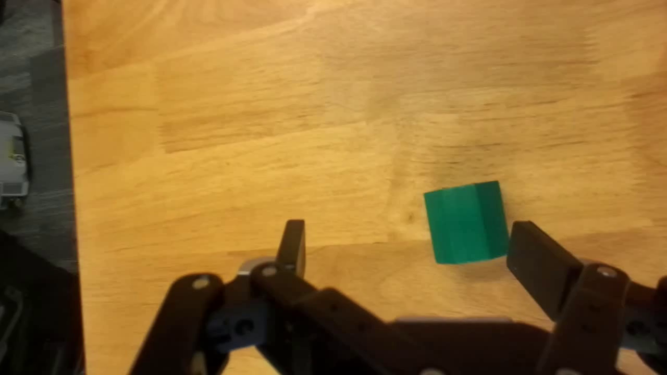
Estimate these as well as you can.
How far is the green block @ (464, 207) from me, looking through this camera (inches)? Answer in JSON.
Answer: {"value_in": 7.3}
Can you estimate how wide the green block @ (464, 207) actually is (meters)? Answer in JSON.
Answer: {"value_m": 0.036}
